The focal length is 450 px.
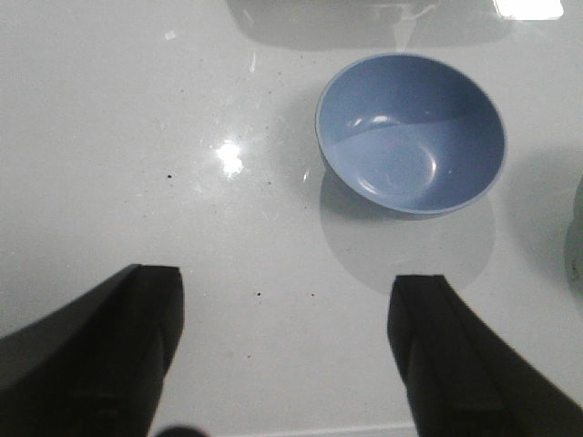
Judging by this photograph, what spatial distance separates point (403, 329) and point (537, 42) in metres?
0.432

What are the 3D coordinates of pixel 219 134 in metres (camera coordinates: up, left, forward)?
(0.053, 0.060, 0.368)

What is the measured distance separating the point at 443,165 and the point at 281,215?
0.135 meters

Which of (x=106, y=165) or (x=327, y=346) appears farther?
(x=106, y=165)

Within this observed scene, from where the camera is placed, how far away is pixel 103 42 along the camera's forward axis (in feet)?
1.320

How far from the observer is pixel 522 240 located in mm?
343

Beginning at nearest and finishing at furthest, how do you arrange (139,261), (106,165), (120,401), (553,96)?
(120,401) < (139,261) < (106,165) < (553,96)

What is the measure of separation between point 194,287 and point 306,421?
0.375 ft

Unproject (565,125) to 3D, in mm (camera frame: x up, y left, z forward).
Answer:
(63, -236, 390)

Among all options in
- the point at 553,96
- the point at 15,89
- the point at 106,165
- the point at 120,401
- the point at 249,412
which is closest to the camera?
the point at 120,401

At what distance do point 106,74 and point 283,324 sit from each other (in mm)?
260

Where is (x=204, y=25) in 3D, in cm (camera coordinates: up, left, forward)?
(16.0, 8.2, 41.8)

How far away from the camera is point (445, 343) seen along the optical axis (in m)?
0.085

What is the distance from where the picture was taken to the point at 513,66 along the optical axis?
16.41 inches

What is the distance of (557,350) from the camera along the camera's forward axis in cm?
31.1

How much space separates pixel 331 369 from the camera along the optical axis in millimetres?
298

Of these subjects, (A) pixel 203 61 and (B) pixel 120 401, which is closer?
(B) pixel 120 401

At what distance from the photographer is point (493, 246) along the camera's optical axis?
340 millimetres

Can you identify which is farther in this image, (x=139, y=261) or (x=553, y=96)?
(x=553, y=96)

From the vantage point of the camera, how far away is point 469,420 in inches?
2.77

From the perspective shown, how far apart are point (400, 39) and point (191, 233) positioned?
0.267m

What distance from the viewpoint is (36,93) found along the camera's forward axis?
0.375 metres

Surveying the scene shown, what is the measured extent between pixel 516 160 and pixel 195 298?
0.279 m
